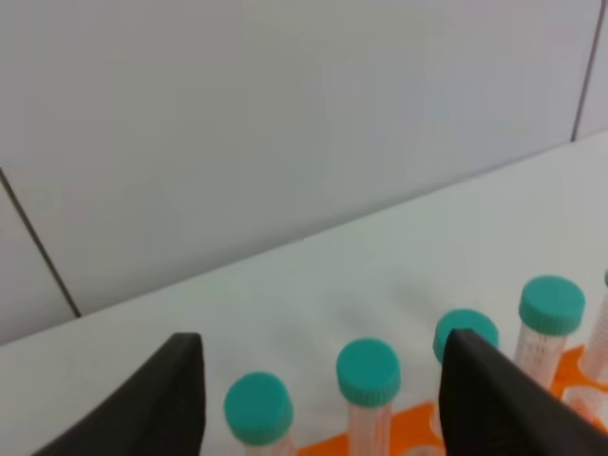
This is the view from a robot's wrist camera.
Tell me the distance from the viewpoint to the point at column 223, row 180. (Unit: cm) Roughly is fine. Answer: 39 cm.
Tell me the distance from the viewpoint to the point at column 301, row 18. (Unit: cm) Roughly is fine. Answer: 35 cm.
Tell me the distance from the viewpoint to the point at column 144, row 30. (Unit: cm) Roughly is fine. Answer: 32 cm.
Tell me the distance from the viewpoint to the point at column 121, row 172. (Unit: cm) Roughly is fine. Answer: 36 cm.
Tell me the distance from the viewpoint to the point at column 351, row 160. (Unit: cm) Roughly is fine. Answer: 43 cm.
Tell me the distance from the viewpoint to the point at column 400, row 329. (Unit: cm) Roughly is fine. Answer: 36 cm.
